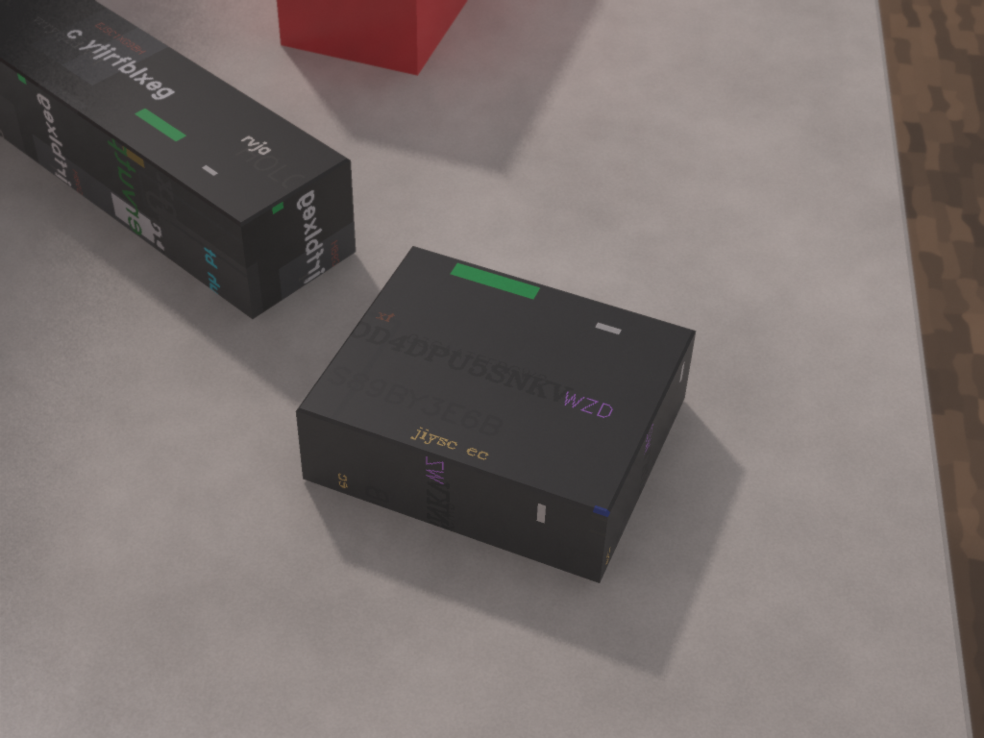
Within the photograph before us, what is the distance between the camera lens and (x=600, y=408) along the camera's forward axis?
1.255 ft

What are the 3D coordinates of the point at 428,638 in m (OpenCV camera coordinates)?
(-0.016, 0.066, 0.366)

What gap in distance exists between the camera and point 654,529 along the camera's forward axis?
1.284ft

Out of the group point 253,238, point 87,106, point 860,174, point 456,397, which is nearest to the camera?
point 456,397

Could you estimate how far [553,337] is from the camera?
1.313 ft

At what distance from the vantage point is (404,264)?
419mm

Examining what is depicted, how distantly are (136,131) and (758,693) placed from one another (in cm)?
24.1

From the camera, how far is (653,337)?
401mm

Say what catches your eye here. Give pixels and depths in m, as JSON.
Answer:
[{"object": "box", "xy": [498, 410], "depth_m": 0.381}]

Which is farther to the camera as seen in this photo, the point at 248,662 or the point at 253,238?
the point at 253,238

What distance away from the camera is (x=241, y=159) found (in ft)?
1.432

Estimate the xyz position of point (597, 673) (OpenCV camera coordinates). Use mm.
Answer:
(25, 73, 361)

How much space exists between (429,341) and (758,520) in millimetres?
99

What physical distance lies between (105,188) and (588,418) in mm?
181

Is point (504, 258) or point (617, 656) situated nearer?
point (617, 656)

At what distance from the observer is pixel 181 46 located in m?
0.541

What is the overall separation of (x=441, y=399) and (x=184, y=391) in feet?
0.274

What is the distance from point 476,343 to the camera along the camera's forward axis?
39.8 centimetres
